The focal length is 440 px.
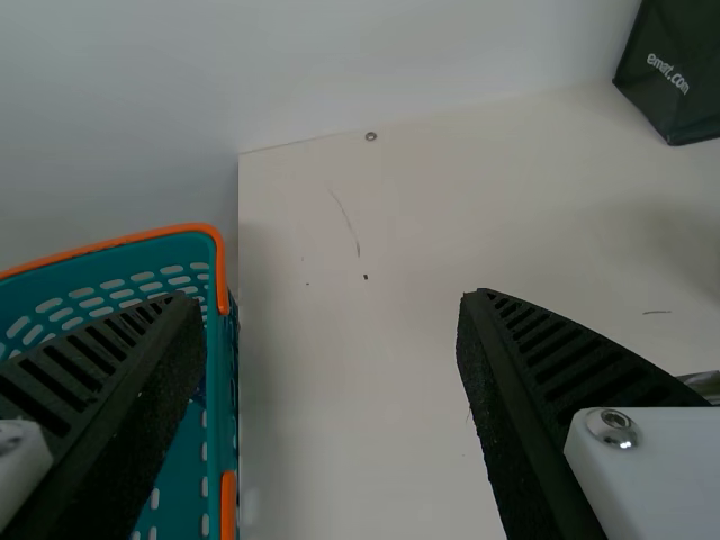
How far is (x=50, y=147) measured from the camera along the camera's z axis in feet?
1.694

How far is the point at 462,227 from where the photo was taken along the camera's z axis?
45.0 cm

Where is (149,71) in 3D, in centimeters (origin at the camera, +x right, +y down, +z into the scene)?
(-22.4, -20.4, 46.2)

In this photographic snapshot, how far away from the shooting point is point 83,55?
0.440 metres

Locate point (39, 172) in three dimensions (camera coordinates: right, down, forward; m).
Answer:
(-0.398, -0.113, 0.540)

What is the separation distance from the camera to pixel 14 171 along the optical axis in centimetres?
53.3

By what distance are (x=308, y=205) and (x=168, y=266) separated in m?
0.166

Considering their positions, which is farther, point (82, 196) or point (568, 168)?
point (82, 196)

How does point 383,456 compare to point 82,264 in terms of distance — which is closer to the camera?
point 383,456

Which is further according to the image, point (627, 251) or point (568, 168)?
point (568, 168)

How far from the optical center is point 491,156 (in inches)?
19.72

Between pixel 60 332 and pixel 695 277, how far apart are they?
651mm

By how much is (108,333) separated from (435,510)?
0.292m

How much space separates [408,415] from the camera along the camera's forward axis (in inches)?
13.87

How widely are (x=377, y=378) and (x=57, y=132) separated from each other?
459mm

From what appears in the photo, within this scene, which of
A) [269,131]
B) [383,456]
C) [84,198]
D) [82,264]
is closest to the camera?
[383,456]

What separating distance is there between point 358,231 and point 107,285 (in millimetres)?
281

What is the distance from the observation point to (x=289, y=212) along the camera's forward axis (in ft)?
1.621

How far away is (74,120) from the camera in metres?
0.494

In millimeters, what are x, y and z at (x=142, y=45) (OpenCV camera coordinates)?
(-221, -221, 441)

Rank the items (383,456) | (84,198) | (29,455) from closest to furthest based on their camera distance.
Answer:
(29,455), (383,456), (84,198)

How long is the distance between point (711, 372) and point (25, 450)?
430mm

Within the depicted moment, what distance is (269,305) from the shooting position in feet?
1.404
